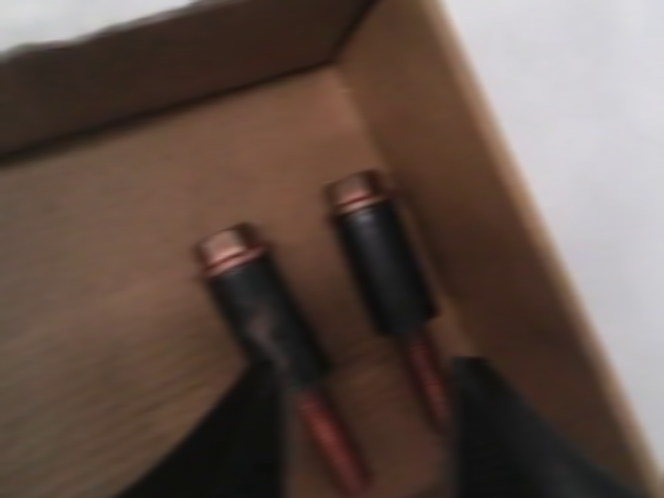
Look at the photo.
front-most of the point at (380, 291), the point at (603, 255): the point at (380, 291)
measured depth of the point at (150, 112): 186 mm
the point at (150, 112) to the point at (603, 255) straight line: 156 mm
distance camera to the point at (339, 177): 203 mm
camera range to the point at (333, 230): 197 mm
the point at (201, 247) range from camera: 179 mm
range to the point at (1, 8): 174 mm
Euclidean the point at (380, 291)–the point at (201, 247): 51 mm
